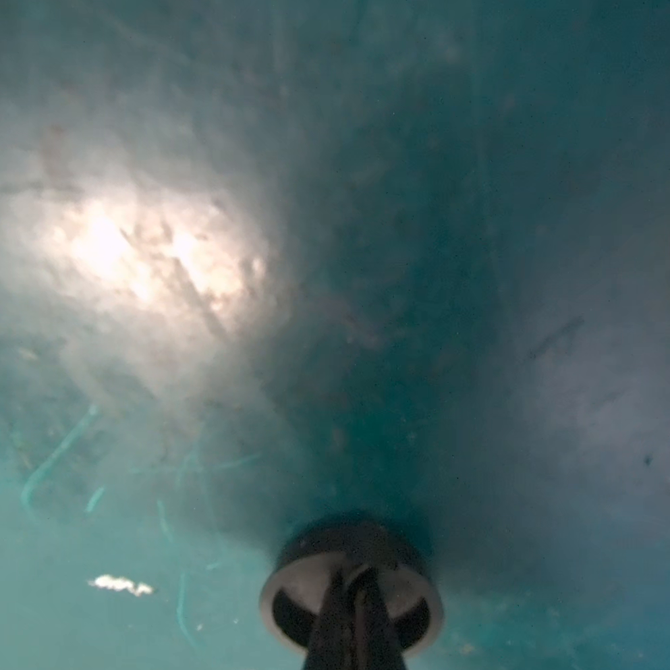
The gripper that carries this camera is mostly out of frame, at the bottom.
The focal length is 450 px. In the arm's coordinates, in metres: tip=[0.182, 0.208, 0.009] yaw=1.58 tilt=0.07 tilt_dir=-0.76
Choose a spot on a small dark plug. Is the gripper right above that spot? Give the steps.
Small dark plug: pixel (303, 585)
Going straight down, the gripper lands at: (342, 595)
Gap right in the picture ≈ -0.008 m
Gap up in the picture ≈ 0.008 m
Picture right, in the arm's axes = (cos(yaw), sin(yaw)) = (cos(1.58), sin(1.58)) = (-0.009, 1.000)
Picture up, in the arm's axes = (-sin(yaw), cos(yaw)) = (-1.000, -0.009)
Move = gap right * picture right + gap up * picture up = -0.008 * (-0.009, 1.000) + 0.008 * (-1.000, -0.009) = (-0.008, -0.008) m
Goal = tip + move = (0.182, 0.208) + (-0.008, -0.008) = (0.174, 0.200) m
Distance to move = sqrt((-0.008)^2 + (-0.008)^2) = 0.011 m
Lined up (within 0.02 m)? 0.011 < 0.02, so yes
